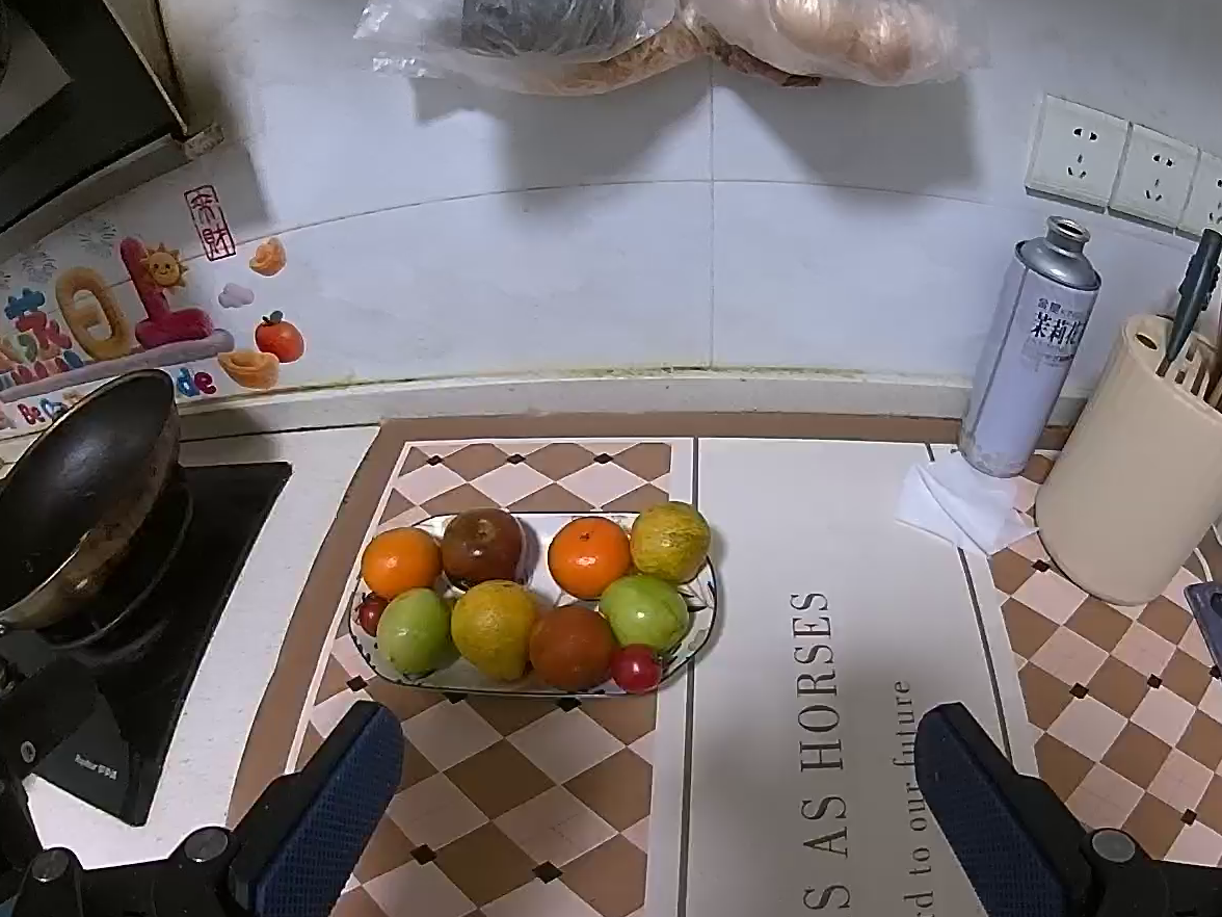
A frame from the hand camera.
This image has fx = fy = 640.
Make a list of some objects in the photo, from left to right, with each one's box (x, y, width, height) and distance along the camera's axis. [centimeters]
red cherry tomato: [255, 311, 49, 53], 56.6 cm
oval fruit plate: [347, 512, 370, 186], 42.5 cm
orange fruit: [361, 527, 81, 72], 43.4 cm
green apple: [376, 588, 75, 88], 40.4 cm
orange fruit: [548, 517, 83, 83], 44.5 cm
green apple: [600, 575, 90, 78], 40.8 cm
red cherry tomato: [610, 645, 52, 48], 39.0 cm
white tissue: [897, 447, 137, 109], 50.7 cm
metal spray can: [959, 217, 141, 260], 40.3 cm

